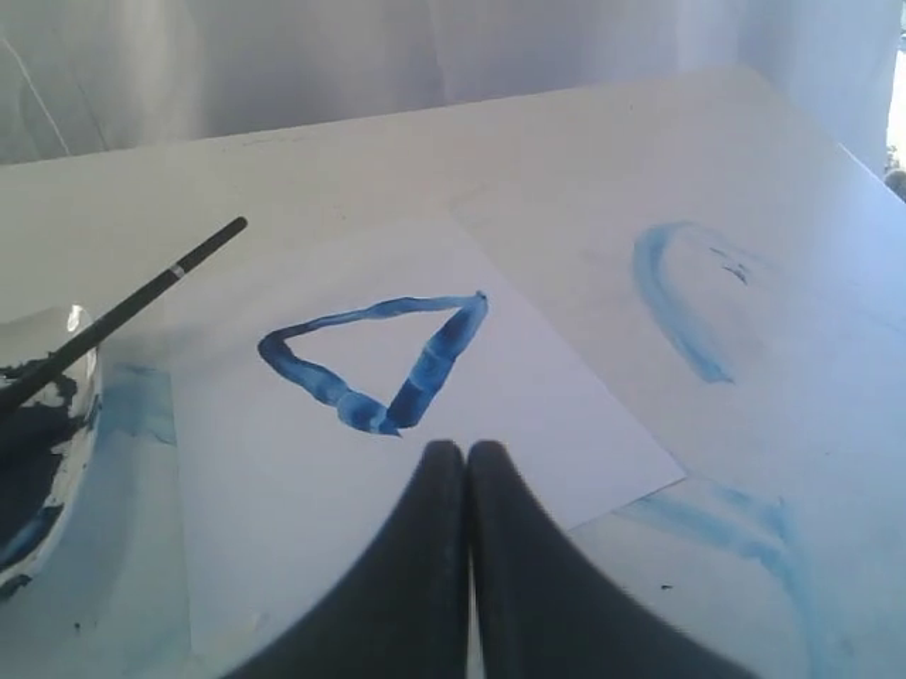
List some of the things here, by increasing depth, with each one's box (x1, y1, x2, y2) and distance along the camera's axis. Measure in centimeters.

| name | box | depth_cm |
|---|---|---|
| white sheet of paper | [167, 222, 682, 654] | 32.7 |
| white bowl | [0, 306, 101, 601] | 34.5 |
| black paintbrush | [0, 216, 248, 424] | 42.2 |

